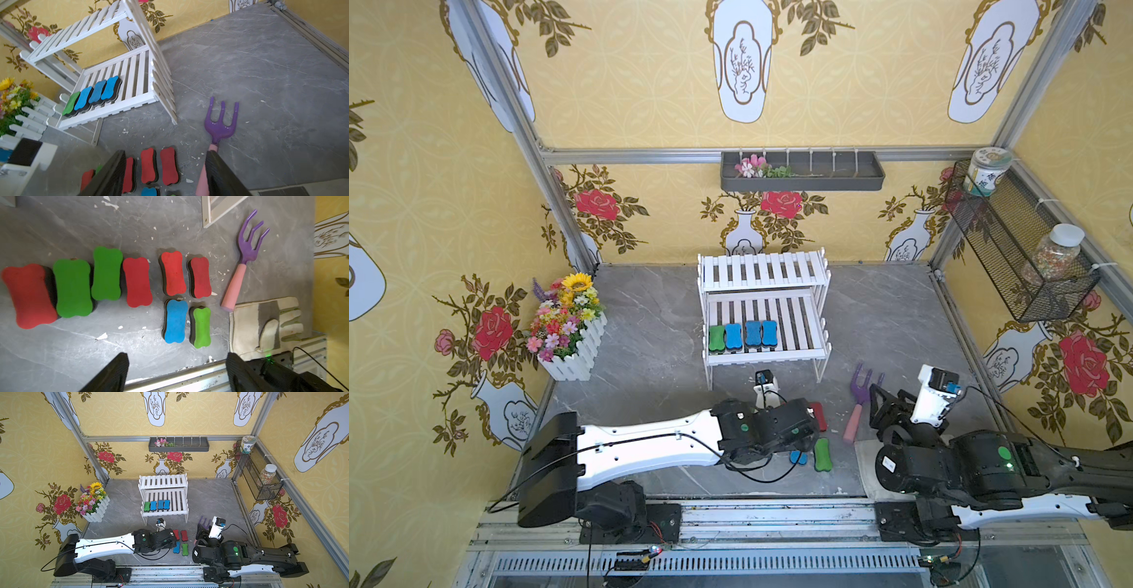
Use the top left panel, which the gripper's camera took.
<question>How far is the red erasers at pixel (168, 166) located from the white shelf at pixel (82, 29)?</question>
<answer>About 349 millimeters.</answer>
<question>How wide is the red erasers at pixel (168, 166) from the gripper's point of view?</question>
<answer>About 36 millimeters.</answer>
